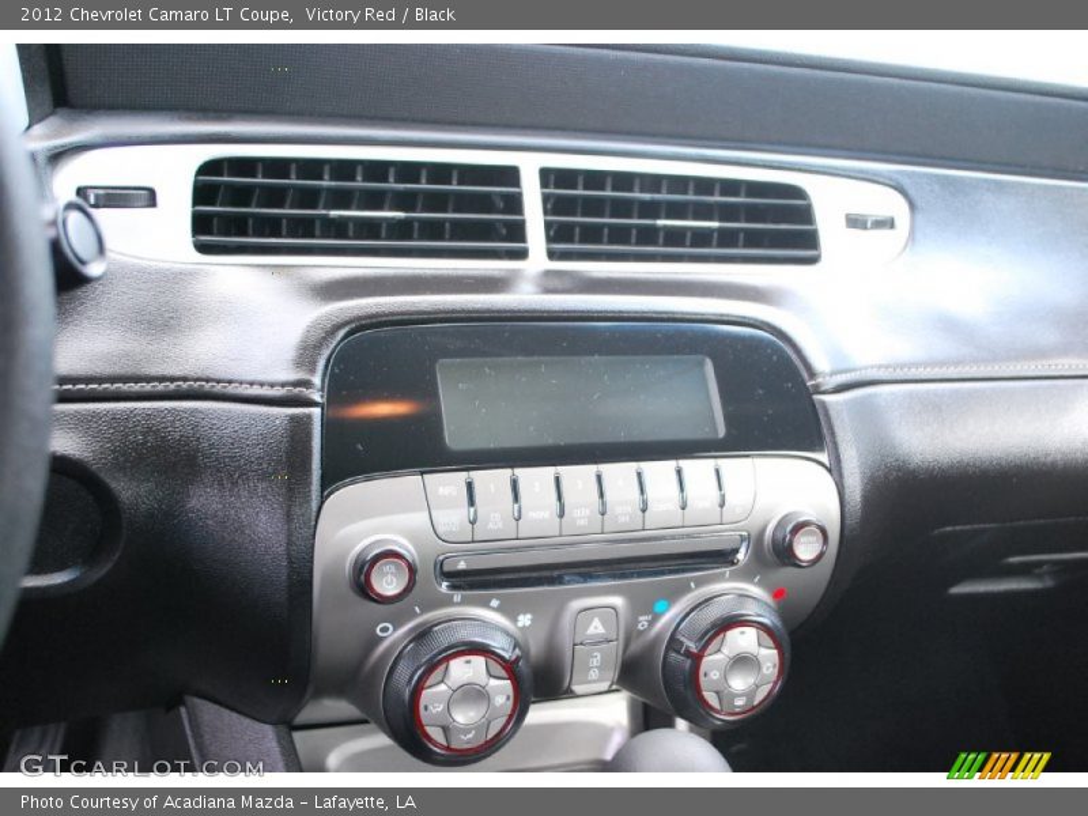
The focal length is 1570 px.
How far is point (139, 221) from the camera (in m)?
0.674
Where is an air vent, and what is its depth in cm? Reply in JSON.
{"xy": [357, 210], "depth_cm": 70.5}
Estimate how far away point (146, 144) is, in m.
0.682
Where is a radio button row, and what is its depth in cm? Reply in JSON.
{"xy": [589, 498], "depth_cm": 69.8}
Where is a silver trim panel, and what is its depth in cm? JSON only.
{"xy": [182, 165], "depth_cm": 68.2}
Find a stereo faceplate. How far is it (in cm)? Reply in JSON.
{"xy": [555, 599], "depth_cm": 71.3}
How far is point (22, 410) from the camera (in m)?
0.477
